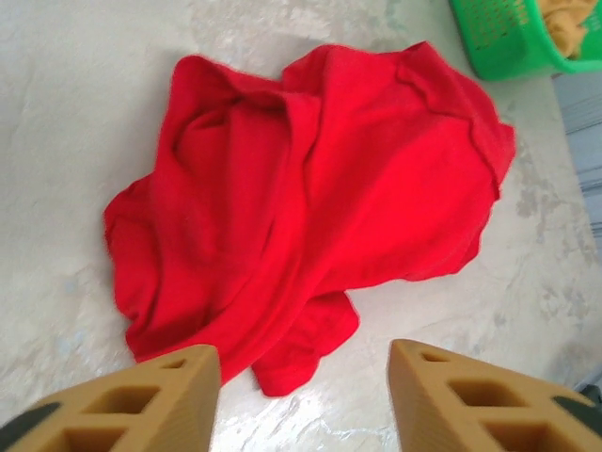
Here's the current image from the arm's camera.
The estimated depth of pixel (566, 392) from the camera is 6.5 centimeters.
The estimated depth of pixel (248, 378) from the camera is 24.7 centimeters.
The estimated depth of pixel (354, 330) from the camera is 28.0 centimeters.
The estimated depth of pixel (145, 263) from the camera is 20.9 centimeters.
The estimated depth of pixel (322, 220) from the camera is 23.2 centimeters.
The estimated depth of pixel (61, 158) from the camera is 21.1 centimeters.
